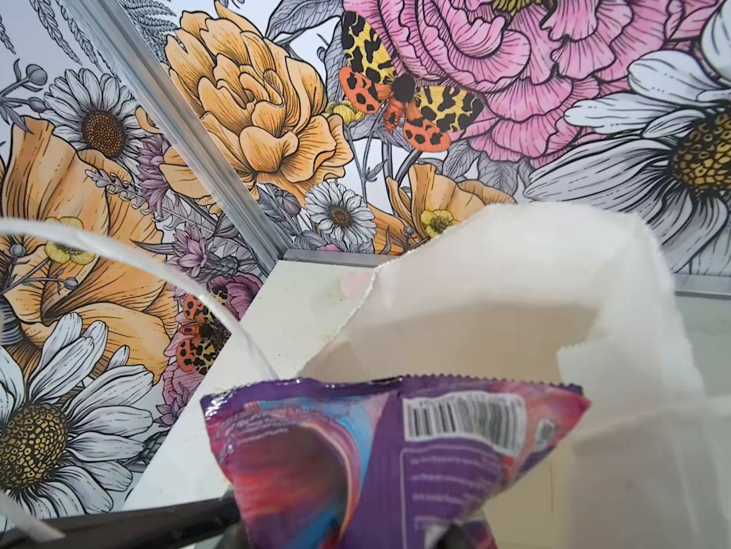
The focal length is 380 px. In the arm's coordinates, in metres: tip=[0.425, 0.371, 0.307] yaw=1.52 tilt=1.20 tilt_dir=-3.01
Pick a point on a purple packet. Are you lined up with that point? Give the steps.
Purple packet: at (358, 467)
Spot straight below the gripper: (337, 546)
Error right in the image ≈ 0.012 m
Error up in the image ≈ 0.012 m
Image right, in the arm's axes = (cos(yaw), sin(yaw)) = (cos(1.52), sin(1.52)) = (0.051, 0.999)
Image up, in the arm's axes = (-sin(yaw), cos(yaw)) = (-0.999, 0.051)
Move = error right × image right + error up × image up = 0.012 × (0.051, 0.999) + 0.012 × (-0.999, 0.051) = (-0.011, 0.013) m
Goal = tip + move = (0.425, 0.371) + (-0.011, 0.013) = (0.414, 0.384) m
Distance to move = √((-0.011)² + 0.013²) = 0.017 m
Lined up (within 0.02 m)? 0.017 < 0.02, so yes
